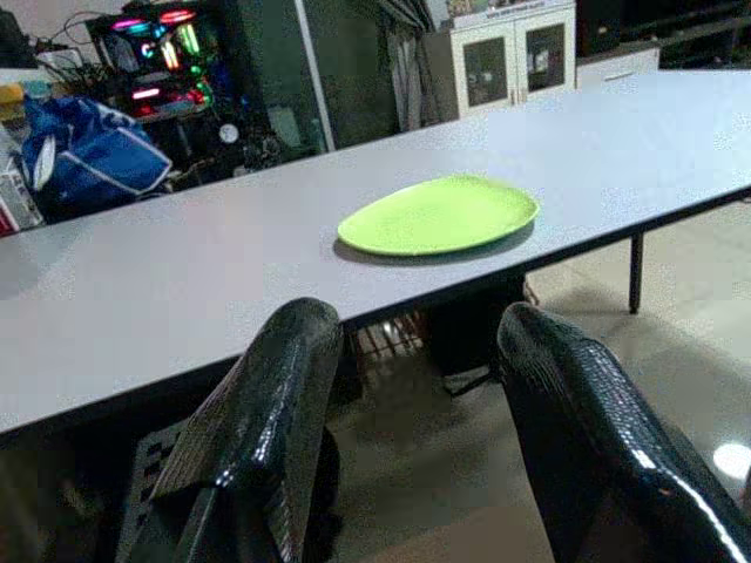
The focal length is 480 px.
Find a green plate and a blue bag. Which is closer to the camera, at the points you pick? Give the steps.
Green plate: at (440, 214), depth: about 53.9 cm
Blue bag: at (87, 158), depth: about 98.1 cm
Depths: 53.9 < 98.1
Answer: green plate
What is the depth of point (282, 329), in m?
0.081
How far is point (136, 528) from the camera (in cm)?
79.5
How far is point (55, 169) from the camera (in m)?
0.959
